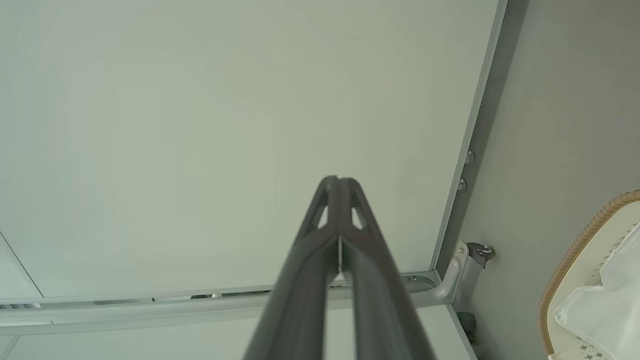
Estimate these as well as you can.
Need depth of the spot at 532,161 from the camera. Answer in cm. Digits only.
66.0
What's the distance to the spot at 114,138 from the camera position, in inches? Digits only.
27.3
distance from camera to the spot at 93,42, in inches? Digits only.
23.2
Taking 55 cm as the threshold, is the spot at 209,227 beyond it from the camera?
Yep.
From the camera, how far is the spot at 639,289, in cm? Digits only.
39.5
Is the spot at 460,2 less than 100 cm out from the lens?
Yep.
